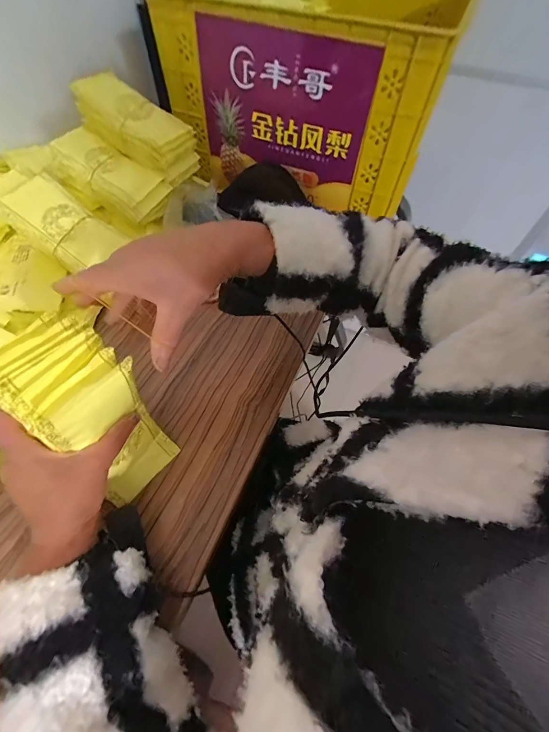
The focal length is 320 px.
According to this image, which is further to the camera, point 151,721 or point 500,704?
point 151,721

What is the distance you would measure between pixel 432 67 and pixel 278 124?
22.6 centimetres

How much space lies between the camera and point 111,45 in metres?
0.791

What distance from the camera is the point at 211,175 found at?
65.3 centimetres

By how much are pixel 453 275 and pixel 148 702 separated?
1.342ft

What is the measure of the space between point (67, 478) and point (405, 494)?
267mm

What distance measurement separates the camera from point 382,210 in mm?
588

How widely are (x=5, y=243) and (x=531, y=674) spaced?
74.2cm

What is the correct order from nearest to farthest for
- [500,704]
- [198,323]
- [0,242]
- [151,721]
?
[500,704] → [151,721] → [198,323] → [0,242]

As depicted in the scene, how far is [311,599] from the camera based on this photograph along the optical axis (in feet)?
0.435

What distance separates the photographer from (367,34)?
1.319 feet

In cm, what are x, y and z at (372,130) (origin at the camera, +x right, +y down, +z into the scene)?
(14.9, -35.8, 48.0)

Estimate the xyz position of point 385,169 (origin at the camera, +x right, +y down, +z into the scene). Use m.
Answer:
(0.183, -0.322, 0.519)

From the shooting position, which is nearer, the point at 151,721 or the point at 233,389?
the point at 151,721

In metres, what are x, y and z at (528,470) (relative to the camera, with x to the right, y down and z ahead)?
(0.123, 0.051, 0.154)

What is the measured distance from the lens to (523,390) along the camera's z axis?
18.0cm

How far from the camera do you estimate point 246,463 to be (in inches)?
15.31

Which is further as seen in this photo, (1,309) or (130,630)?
(1,309)

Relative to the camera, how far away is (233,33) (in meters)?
0.455

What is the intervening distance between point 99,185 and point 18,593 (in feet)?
1.764

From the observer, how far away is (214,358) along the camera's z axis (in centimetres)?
45.5

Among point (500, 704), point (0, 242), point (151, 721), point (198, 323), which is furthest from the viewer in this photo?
point (0, 242)

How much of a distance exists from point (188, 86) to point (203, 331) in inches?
17.26
